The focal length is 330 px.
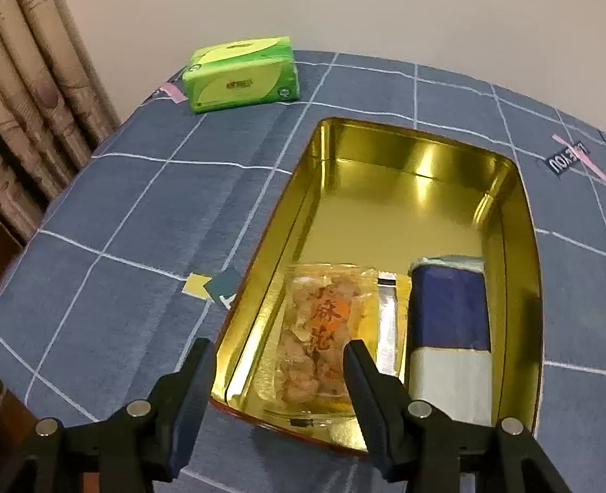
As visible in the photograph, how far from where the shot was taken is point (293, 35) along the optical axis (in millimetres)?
453

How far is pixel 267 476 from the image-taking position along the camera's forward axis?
15.2cm

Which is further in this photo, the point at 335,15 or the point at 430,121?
the point at 335,15

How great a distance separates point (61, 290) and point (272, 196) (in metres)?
0.211

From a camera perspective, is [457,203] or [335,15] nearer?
[457,203]

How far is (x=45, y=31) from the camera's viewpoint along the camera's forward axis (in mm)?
427

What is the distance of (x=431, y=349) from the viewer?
6.94 inches

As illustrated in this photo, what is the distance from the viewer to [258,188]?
281mm

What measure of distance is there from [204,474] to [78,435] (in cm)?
12.7

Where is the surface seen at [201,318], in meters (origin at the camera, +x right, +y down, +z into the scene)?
(-0.070, 0.049, 0.212)

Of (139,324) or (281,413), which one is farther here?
(139,324)

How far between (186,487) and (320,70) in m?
0.489

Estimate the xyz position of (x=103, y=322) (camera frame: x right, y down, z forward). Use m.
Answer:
(-0.154, 0.059, 0.213)

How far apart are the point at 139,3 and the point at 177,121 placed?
14.39 inches

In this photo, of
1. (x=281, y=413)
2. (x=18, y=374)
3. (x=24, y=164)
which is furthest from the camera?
(x=24, y=164)

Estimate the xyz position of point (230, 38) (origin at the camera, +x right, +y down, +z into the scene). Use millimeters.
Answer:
(-122, -373, 485)

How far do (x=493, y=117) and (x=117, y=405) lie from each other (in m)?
0.493

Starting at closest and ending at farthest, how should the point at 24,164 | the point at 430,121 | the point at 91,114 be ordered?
the point at 430,121, the point at 24,164, the point at 91,114

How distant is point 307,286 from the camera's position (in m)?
0.187

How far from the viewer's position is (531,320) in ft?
0.525

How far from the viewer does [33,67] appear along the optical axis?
0.445m

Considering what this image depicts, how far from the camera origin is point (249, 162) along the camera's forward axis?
0.303m

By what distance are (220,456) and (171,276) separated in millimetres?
138
